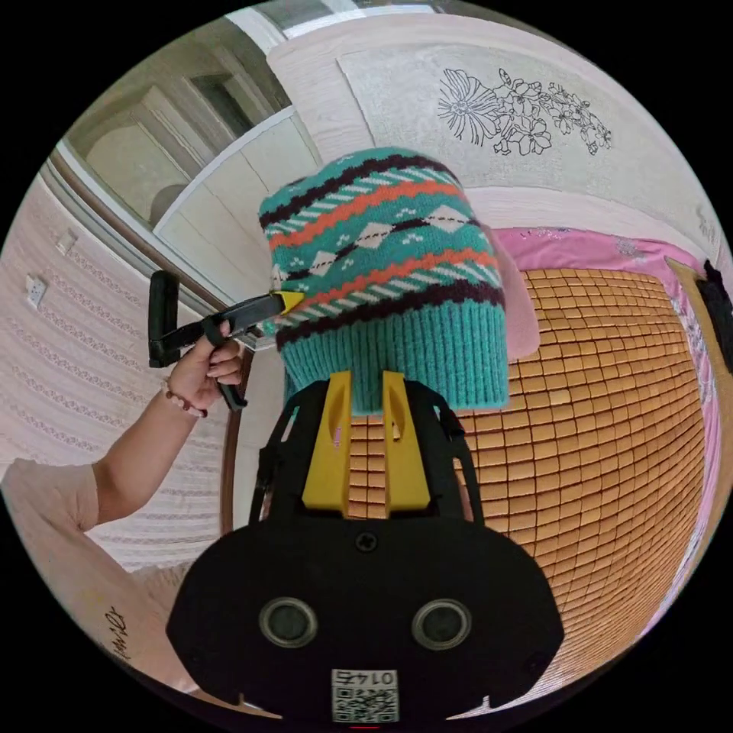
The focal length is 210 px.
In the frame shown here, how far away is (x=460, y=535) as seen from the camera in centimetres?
4.3

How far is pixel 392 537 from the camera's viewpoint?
0.04 metres

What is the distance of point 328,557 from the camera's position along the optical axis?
0.04 m

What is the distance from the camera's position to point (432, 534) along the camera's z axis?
0.04m

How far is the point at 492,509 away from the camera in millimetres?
208

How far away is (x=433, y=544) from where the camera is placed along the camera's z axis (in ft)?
0.14

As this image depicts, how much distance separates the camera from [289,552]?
40 mm

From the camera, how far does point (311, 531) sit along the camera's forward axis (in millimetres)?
46
